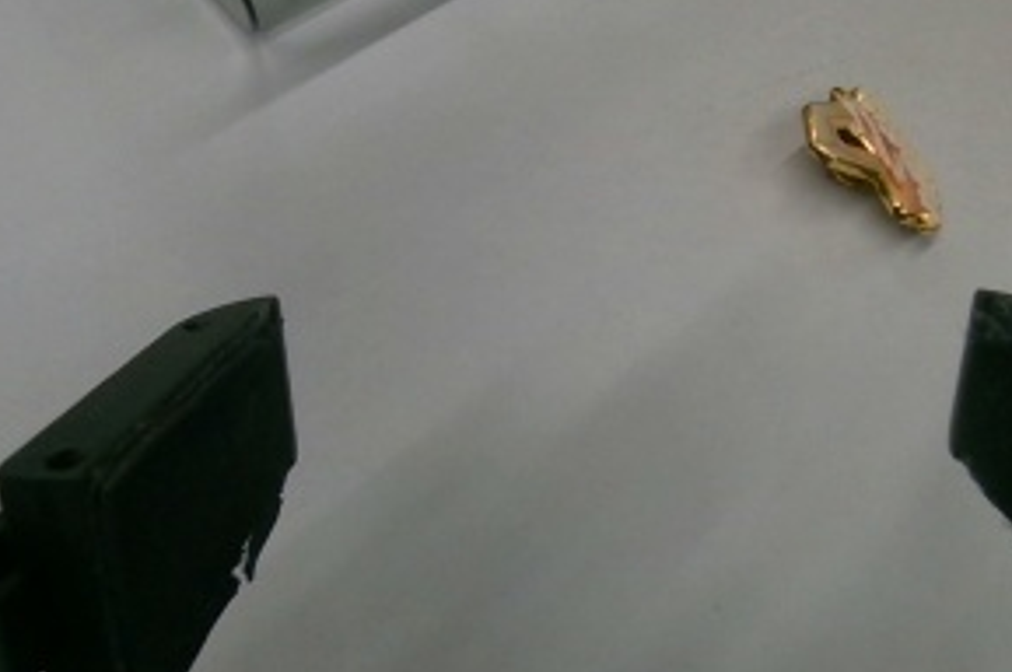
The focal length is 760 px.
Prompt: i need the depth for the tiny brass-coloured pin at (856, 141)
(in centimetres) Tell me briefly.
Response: From the lens, the tiny brass-coloured pin at (856, 141) is about 15.6 cm away.

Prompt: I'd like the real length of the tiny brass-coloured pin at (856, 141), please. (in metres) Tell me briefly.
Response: The span of the tiny brass-coloured pin at (856, 141) along its longest direction is 0.032 m.

